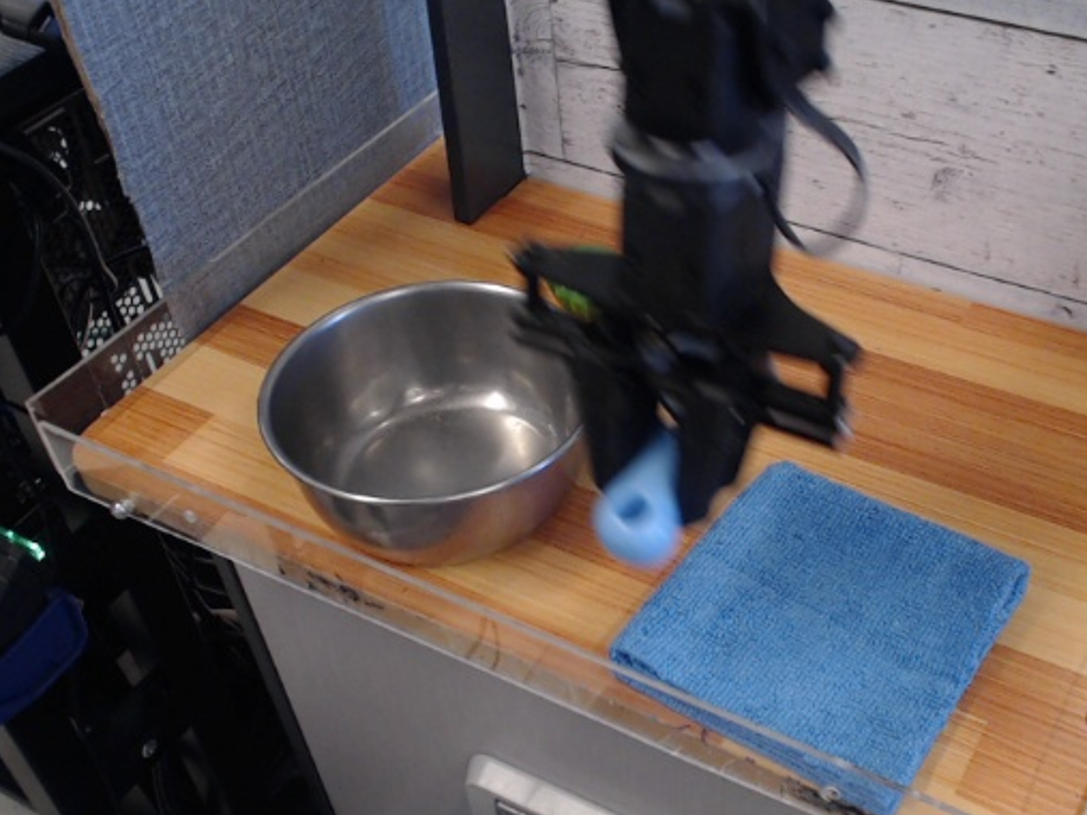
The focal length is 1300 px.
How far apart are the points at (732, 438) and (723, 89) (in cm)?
9.5
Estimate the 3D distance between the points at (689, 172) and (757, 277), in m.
0.060
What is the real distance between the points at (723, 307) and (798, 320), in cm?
2.0
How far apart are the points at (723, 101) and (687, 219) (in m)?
0.033
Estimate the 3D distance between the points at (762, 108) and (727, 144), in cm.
1.2
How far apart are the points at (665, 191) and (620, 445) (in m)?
0.086
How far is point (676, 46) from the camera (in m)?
0.300
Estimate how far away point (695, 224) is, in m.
0.324
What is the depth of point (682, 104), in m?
0.307
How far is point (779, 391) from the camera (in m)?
0.352
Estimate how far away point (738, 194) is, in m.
0.327
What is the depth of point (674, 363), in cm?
35.9
